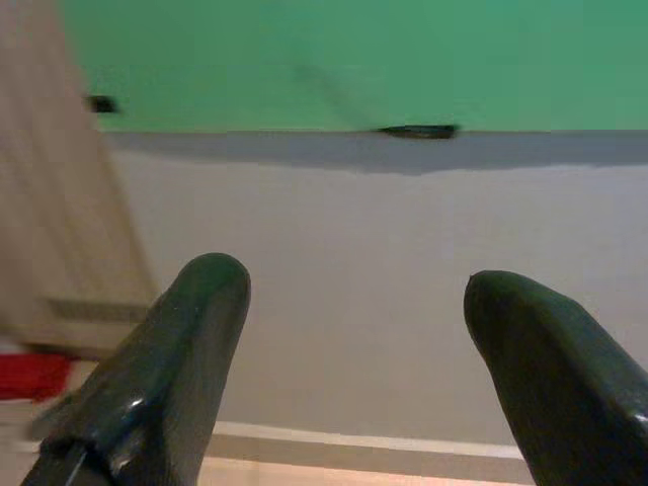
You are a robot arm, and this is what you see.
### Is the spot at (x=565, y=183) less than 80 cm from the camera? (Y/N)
Y

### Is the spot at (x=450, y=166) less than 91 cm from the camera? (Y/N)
Y

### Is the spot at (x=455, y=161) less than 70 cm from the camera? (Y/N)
Y

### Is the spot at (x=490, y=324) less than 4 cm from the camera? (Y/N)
N

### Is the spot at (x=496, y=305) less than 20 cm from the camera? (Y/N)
Y

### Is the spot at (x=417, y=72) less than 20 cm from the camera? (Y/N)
N

